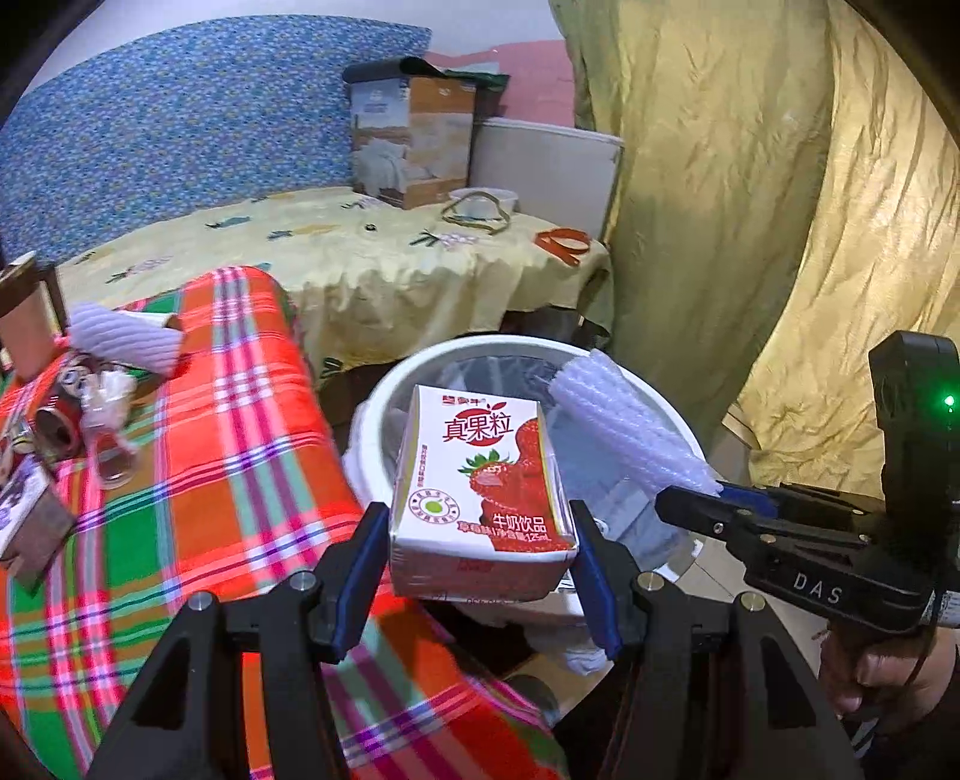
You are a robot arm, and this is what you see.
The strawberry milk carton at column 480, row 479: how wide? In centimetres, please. Around 5.0 centimetres.
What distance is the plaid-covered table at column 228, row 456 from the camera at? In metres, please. Around 0.181 metres.
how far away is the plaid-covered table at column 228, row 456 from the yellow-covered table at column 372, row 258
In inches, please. Around 21.8 inches.
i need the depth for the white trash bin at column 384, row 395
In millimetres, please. Around 237 millimetres.
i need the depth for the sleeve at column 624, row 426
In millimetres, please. Around 174 millimetres.
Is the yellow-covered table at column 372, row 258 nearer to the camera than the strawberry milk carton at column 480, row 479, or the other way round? The strawberry milk carton.
